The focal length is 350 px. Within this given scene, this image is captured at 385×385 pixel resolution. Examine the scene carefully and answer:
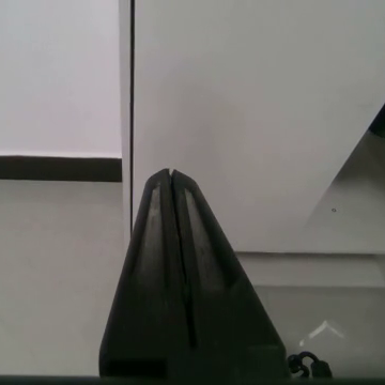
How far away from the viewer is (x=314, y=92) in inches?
11.42

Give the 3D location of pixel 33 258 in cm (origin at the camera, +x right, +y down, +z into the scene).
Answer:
(-26.0, 10.8, 53.6)

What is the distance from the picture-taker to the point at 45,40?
44.5cm

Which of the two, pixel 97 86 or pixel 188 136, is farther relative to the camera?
pixel 97 86

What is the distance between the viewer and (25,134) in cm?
54.9

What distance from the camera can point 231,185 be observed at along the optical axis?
365 millimetres

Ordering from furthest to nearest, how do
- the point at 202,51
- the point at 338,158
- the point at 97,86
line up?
the point at 97,86
the point at 338,158
the point at 202,51

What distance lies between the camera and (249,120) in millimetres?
305

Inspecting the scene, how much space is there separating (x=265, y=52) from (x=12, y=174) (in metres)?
0.511

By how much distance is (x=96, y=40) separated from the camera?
45.4 cm

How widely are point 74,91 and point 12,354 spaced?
1.280 ft

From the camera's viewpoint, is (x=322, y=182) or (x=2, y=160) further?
(x=2, y=160)

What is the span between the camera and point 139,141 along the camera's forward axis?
0.308 metres

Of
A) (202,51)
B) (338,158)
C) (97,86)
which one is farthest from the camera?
(97,86)

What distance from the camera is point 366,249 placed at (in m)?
0.518

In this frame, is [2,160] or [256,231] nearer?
[256,231]

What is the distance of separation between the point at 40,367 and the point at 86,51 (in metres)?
0.440

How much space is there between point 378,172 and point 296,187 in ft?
0.943

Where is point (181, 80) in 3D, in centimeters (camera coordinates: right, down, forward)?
(-1.0, -8.5, 26.8)

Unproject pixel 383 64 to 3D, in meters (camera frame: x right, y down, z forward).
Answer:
(0.138, -0.094, 0.279)

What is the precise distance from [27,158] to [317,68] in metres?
0.489

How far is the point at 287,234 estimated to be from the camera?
444 millimetres

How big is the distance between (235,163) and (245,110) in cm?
6.1
